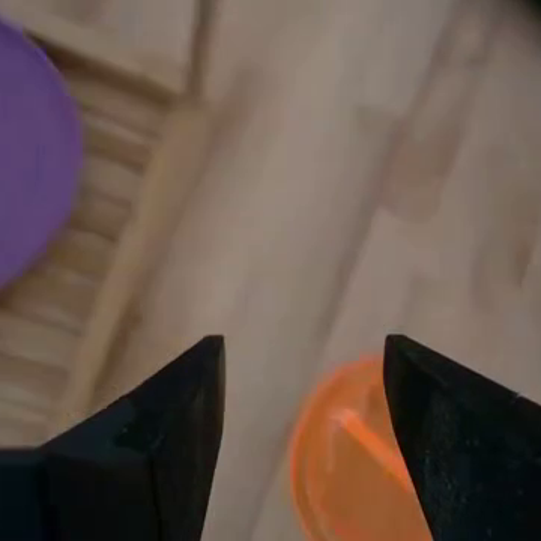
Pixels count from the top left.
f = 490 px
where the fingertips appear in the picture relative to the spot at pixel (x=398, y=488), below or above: above
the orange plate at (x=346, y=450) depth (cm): 35.6
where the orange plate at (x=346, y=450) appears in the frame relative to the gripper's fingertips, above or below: below
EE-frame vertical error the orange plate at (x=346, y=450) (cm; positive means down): 18.7
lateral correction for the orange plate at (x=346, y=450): right
